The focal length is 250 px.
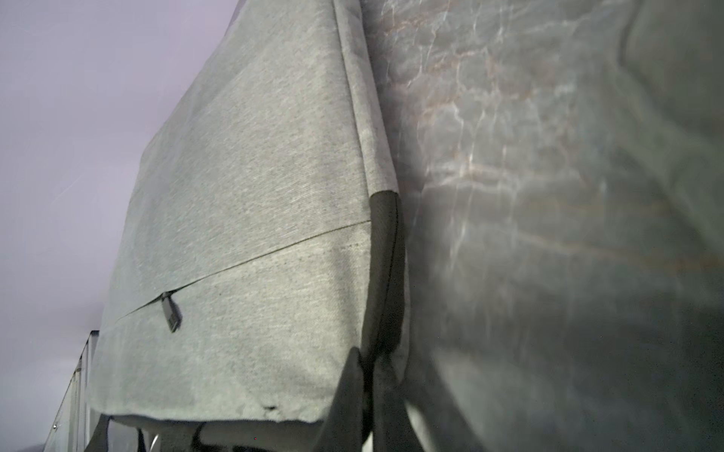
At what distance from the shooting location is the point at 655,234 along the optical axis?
65 millimetres

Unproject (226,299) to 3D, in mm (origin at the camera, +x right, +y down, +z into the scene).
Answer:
(-69, 37, 130)

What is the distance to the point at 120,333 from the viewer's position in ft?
0.741

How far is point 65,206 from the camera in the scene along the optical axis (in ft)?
1.217

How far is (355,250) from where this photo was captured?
95 millimetres

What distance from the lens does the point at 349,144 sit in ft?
0.342

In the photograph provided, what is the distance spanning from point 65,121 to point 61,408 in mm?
475

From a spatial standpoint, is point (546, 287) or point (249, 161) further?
point (249, 161)

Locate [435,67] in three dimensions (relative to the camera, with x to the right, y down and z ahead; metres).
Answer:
(0.035, -0.068, 0.120)

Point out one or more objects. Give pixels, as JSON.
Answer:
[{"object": "black edge band", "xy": [386, 266]}]

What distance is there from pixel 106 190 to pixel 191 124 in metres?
0.298

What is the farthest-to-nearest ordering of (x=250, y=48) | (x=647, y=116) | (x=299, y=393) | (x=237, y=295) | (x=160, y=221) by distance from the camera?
(x=160, y=221), (x=250, y=48), (x=237, y=295), (x=299, y=393), (x=647, y=116)

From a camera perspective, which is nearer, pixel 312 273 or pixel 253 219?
pixel 312 273

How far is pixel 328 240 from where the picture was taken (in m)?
0.099

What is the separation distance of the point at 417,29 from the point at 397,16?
0.067 ft

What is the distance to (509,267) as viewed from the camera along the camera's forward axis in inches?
3.30

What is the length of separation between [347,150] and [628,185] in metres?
0.088

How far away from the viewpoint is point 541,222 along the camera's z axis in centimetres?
8.1
